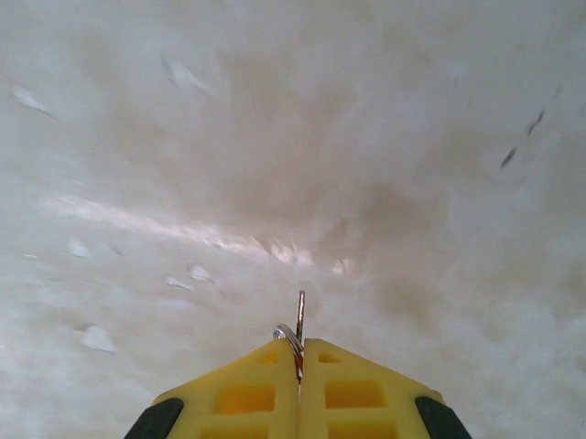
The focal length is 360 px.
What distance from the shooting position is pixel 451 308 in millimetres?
147

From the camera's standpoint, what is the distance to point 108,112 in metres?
0.119

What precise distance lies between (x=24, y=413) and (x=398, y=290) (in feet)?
0.594

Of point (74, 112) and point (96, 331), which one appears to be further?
point (96, 331)

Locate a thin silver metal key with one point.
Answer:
(299, 317)

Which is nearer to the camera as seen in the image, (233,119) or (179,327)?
(233,119)

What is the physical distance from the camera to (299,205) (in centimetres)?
13.1

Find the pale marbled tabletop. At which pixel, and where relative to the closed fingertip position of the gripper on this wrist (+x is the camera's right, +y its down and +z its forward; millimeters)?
(275, 137), offset (-7, -64, 29)

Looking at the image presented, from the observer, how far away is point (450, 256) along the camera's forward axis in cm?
13.8

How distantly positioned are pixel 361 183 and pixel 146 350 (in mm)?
114

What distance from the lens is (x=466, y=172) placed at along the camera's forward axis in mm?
127

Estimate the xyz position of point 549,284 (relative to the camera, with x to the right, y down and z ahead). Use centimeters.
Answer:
(10.3, 2.5, 14.3)

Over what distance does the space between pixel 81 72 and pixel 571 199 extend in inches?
6.89

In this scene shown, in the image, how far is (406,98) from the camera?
0.386 ft

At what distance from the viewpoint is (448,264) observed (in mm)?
140

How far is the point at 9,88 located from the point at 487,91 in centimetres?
15.6

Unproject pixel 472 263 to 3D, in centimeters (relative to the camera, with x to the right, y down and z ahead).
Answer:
(7.0, 1.6, 14.0)

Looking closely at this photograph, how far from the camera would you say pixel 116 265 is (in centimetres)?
13.9
